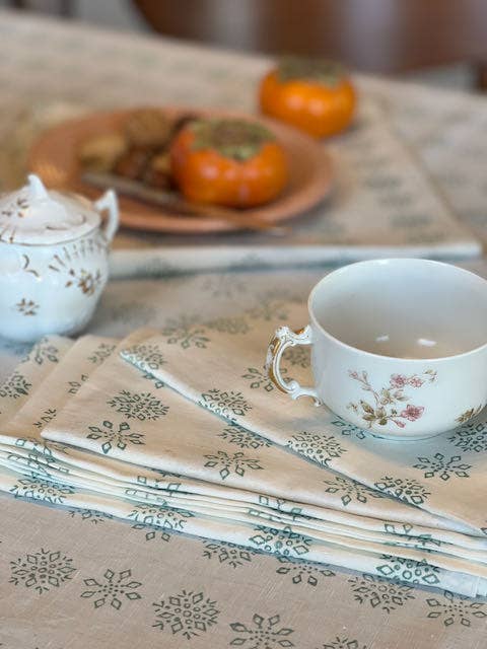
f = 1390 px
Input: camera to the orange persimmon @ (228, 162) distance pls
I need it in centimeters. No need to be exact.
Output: 94 cm
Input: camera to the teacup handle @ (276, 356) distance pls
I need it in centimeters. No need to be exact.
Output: 69 cm
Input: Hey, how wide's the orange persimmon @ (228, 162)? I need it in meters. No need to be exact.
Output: 0.08 m
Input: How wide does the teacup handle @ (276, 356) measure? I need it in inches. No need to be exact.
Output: 1 in
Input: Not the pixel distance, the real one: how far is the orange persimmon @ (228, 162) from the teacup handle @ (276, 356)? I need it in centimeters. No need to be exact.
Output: 28 cm
